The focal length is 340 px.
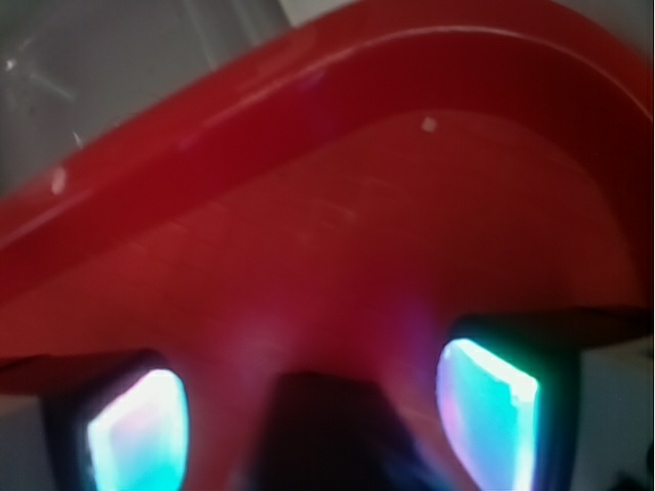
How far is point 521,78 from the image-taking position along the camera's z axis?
0.187ft

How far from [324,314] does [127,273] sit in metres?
0.046

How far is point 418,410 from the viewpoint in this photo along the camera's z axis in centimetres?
6.5

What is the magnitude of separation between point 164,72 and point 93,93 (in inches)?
1.51

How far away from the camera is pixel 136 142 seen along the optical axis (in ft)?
0.200

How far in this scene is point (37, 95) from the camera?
0.154 meters

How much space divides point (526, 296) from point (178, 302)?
0.071m

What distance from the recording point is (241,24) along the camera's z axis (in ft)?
0.435

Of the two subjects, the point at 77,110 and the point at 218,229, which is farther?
the point at 77,110

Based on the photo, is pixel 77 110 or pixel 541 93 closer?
pixel 541 93

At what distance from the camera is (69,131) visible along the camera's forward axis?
151mm

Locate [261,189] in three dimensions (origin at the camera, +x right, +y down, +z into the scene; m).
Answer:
(-0.010, -0.013, 0.070)

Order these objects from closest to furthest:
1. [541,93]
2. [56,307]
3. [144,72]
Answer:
[541,93]
[56,307]
[144,72]

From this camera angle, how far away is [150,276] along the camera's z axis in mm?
74

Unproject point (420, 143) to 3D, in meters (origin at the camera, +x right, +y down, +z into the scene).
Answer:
(0.021, -0.021, 0.065)

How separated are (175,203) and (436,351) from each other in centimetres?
6.1

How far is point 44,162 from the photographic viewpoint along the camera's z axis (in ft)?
0.498

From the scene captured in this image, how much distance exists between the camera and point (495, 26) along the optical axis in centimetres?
5.3

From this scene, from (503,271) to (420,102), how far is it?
36 millimetres

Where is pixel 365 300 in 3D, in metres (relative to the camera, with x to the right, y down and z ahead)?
(0.011, 0.010, 0.067)

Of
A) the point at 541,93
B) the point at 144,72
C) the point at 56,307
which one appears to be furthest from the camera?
the point at 144,72

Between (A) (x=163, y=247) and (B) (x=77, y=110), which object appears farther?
(B) (x=77, y=110)
